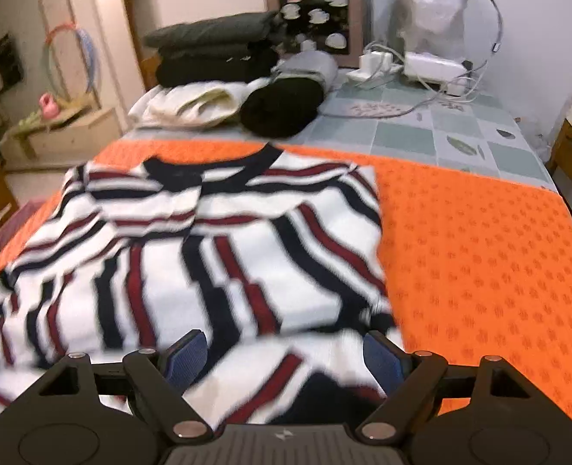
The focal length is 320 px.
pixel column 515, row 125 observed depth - 51.9 cm
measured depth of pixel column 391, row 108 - 56.2 cm
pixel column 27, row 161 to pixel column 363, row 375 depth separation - 251.6 cm
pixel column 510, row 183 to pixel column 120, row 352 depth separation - 15.4 cm
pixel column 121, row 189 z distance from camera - 38.7 cm
